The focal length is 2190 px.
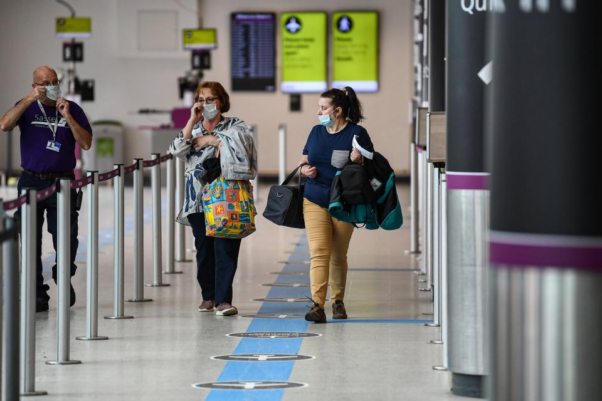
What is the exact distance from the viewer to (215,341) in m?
12.2

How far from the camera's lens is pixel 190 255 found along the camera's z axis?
21156mm

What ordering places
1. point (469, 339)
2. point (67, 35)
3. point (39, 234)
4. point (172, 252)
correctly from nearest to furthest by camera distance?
point (469, 339) < point (39, 234) < point (172, 252) < point (67, 35)

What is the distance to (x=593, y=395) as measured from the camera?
5070 millimetres

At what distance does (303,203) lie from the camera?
13.4m

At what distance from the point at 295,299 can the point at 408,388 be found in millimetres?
5628

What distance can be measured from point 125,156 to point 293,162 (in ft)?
11.0

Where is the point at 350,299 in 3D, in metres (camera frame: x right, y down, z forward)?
(0.35, 0.70, 15.46)

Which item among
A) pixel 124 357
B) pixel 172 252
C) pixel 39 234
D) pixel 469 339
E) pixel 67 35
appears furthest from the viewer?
pixel 67 35

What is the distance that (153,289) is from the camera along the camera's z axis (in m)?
16.5

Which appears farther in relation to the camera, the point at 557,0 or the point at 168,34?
the point at 168,34

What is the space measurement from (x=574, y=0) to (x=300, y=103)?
37.2 m

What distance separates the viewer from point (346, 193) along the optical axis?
12758mm

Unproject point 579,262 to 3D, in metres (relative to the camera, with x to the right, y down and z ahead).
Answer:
(0.64, 0.14, 5.07)

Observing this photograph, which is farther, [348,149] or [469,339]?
[348,149]

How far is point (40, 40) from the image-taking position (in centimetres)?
4309

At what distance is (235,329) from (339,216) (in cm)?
93

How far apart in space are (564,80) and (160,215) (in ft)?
40.2

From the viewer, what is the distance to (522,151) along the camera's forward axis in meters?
5.22

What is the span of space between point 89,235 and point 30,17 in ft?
103

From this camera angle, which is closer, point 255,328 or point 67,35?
point 255,328

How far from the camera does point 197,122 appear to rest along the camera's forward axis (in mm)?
14031

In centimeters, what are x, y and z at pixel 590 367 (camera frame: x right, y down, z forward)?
(67, 39, 506)
